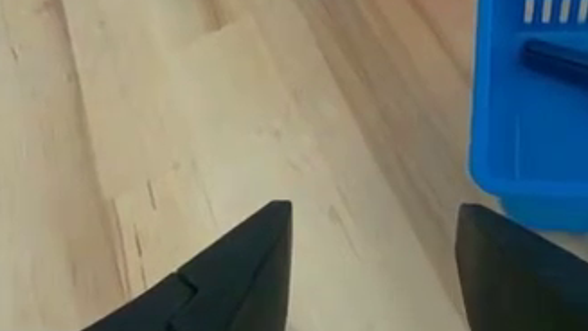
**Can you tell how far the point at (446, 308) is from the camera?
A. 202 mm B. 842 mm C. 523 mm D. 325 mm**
A. 202 mm

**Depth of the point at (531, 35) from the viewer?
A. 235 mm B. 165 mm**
A. 235 mm

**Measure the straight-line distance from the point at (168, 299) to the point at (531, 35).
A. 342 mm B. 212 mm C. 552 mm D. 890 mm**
B. 212 mm

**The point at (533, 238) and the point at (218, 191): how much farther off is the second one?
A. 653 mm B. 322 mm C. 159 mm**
C. 159 mm

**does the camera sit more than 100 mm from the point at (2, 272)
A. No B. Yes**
B. Yes

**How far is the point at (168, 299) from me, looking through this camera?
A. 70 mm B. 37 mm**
A. 70 mm

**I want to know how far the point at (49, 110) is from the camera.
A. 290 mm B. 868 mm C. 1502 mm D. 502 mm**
A. 290 mm

